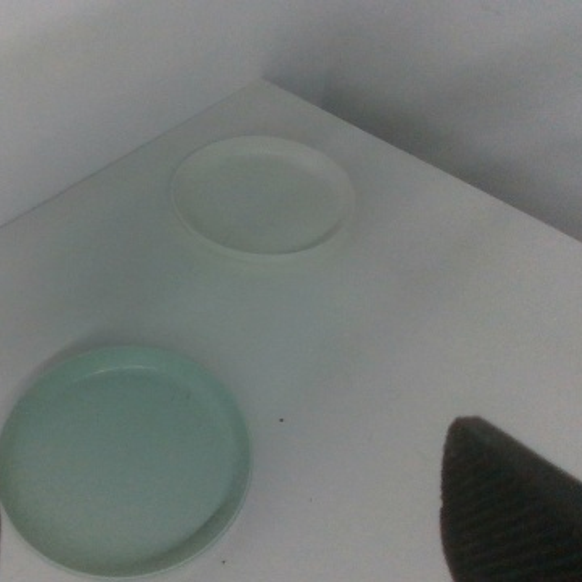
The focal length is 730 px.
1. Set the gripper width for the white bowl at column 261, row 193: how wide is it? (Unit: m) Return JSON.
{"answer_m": 0.188}
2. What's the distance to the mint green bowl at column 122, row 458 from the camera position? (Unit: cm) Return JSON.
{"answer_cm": 57.1}
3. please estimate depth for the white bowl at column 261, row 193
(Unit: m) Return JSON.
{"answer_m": 0.773}
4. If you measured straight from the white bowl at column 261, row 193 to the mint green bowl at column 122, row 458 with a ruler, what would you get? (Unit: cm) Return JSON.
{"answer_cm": 33.4}
